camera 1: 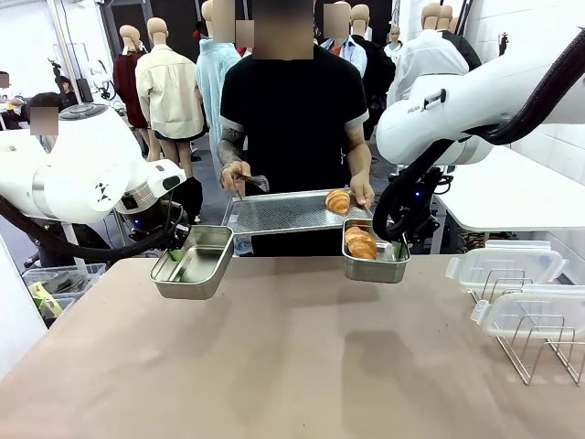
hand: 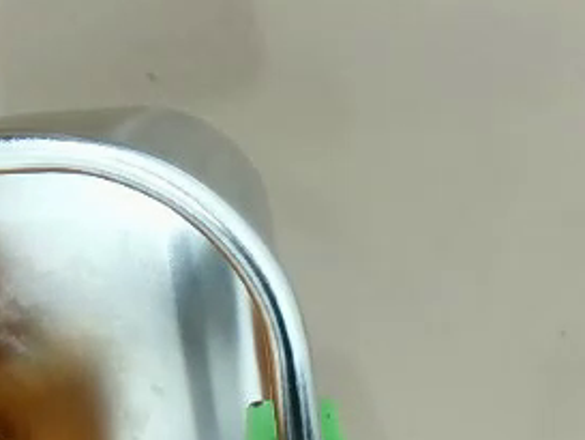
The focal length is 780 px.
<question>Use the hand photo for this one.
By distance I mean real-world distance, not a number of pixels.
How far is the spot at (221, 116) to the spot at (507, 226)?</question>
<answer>11.3 cm.</answer>
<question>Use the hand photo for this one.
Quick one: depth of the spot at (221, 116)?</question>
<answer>28.6 cm.</answer>
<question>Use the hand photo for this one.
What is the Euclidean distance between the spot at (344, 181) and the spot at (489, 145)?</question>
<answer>5.5 cm.</answer>
